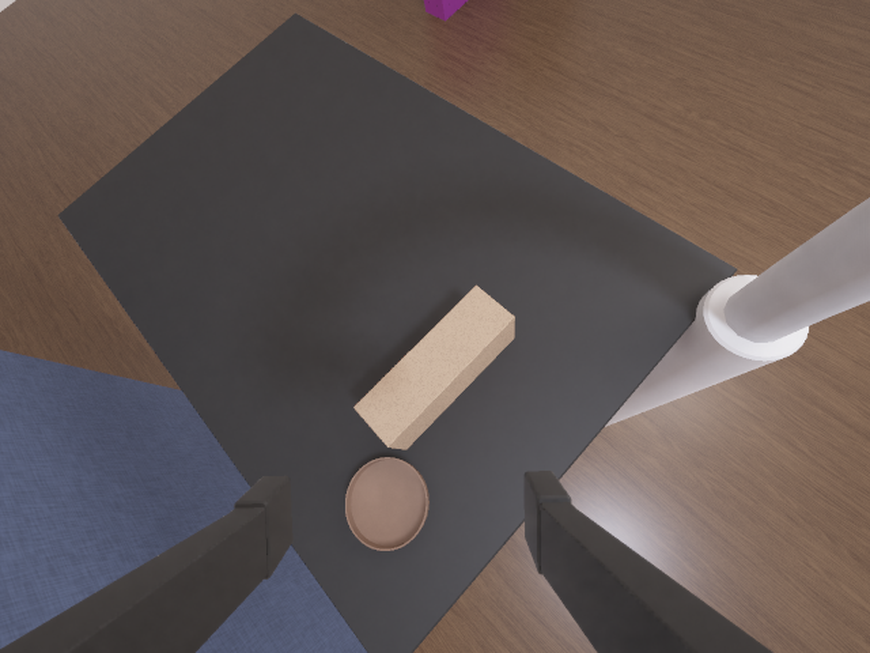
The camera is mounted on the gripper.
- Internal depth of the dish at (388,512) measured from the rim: 11 mm
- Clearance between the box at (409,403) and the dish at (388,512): 10 mm
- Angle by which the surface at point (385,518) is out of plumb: 90°
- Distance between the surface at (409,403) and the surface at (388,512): 125 mm
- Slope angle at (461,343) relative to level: 0°
